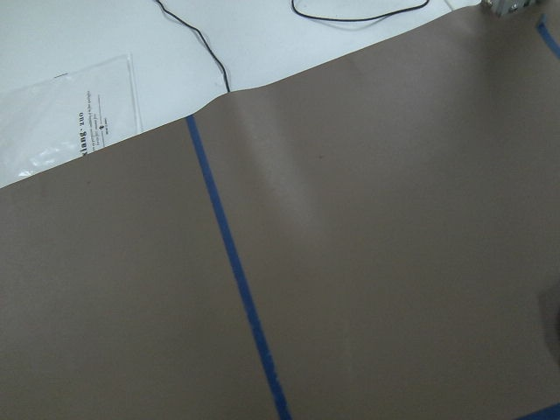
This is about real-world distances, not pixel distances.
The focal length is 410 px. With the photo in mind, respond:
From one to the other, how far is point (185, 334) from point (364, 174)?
0.766 ft

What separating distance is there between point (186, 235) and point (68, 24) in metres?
0.56

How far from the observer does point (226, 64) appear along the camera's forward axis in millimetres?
636

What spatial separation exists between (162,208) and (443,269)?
0.938 feet

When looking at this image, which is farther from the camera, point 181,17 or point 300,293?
point 181,17

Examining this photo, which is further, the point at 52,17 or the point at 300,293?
the point at 52,17

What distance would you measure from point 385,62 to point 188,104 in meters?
0.30

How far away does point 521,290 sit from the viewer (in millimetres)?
346

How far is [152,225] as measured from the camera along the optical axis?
1.410 feet

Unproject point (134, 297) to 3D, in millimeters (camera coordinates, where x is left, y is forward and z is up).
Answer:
(144, 402, -84)

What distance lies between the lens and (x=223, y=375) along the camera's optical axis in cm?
36.0

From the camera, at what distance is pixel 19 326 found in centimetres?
41.1

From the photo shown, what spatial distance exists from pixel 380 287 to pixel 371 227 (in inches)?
2.26

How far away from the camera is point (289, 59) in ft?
2.03

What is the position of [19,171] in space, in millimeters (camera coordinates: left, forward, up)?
(397, 618, 63)

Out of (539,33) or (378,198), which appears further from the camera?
(539,33)

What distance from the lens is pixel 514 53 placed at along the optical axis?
436 millimetres

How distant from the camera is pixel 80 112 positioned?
0.64 meters

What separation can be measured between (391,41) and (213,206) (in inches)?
10.91

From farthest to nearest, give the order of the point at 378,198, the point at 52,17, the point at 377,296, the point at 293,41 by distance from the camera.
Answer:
1. the point at 52,17
2. the point at 293,41
3. the point at 378,198
4. the point at 377,296

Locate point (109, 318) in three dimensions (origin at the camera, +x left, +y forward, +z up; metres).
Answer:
(0.167, 0.398, -0.104)

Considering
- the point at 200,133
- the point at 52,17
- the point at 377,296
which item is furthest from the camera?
the point at 52,17

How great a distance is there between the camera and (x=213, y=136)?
458 millimetres
